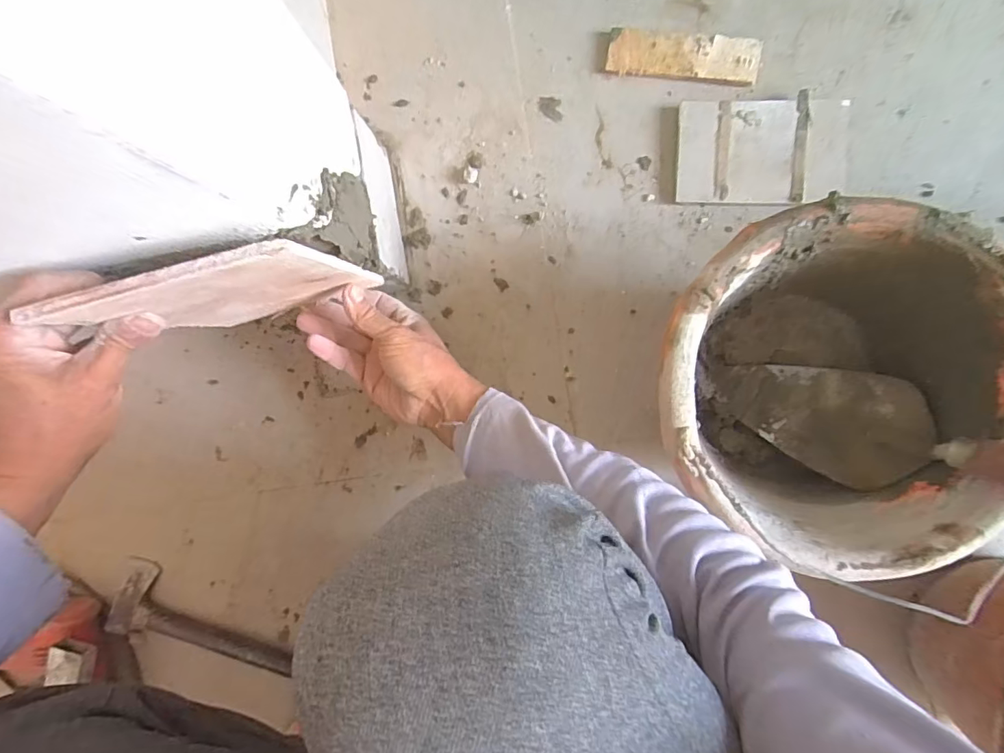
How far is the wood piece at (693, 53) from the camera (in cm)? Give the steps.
Edges: (606, 49), (761, 62)
Actual size ≈ 15.5 cm
Size in pixels = √((761 − 606)² + (62 − 49)²) = 156 px
Focal length ≈ 490 px
Depth = focal length × actual size ÷ size in pixels = 490 × 15.5 ÷ 156 = 48.7 cm
